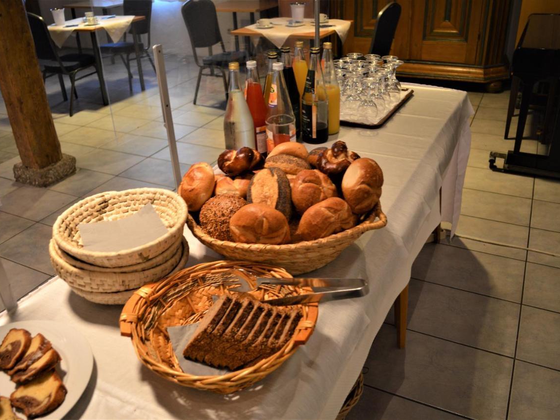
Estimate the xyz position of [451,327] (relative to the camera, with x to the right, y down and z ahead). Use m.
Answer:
(0.61, 0.42, 1.79)

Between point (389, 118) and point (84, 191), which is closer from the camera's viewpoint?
point (389, 118)

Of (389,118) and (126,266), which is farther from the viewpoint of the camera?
(389,118)

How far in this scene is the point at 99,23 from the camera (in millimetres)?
3178

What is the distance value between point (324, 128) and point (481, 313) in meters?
0.95

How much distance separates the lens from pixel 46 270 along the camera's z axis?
2273 millimetres

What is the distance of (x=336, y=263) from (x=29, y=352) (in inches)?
21.8

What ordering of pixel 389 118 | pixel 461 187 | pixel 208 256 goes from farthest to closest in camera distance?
pixel 461 187 > pixel 389 118 > pixel 208 256

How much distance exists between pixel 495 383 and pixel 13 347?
1392 millimetres

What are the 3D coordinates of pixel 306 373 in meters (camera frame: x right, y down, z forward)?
(0.04, 0.24, 0.74)

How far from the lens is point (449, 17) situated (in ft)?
13.2

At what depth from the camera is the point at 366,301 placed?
0.91m

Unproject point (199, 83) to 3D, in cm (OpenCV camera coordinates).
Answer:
(-54, -84, 331)

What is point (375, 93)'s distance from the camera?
1.68 m

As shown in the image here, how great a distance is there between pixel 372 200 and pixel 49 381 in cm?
61

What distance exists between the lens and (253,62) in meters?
1.34

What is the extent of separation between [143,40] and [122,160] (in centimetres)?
88

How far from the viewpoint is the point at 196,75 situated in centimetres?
323

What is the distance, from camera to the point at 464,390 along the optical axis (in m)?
1.54

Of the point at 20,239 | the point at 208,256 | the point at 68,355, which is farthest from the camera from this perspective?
the point at 20,239

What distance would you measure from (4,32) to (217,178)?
7.97 ft

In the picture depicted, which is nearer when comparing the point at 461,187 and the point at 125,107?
the point at 461,187

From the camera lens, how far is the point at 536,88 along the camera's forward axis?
3.58 m
